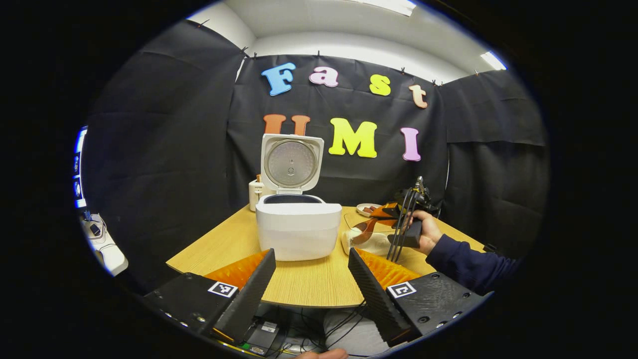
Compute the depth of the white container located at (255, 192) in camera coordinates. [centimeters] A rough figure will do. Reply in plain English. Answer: The white container located at (255, 192) appears at a camera distance of 68 cm.
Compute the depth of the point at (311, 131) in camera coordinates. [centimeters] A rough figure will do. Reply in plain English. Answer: The point at (311, 131) appears at a camera distance of 102 cm.
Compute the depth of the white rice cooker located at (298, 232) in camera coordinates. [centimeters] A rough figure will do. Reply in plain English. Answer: The white rice cooker located at (298, 232) appears at a camera distance of 34 cm.
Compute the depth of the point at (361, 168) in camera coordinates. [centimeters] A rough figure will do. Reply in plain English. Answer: The point at (361, 168) appears at a camera distance of 106 cm.
